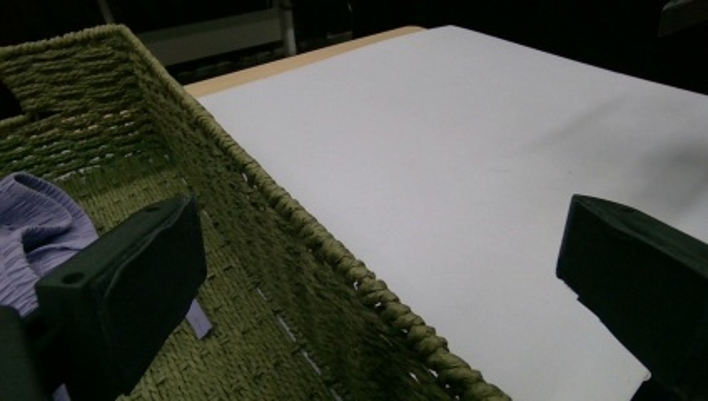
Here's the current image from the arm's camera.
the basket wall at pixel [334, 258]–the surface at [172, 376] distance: 145 mm
